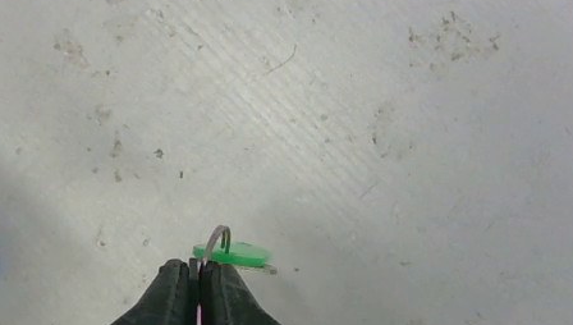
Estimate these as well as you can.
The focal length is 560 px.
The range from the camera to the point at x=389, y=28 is 257 mm.
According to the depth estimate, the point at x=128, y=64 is 256 mm from the camera.
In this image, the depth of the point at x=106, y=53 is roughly 257 mm.
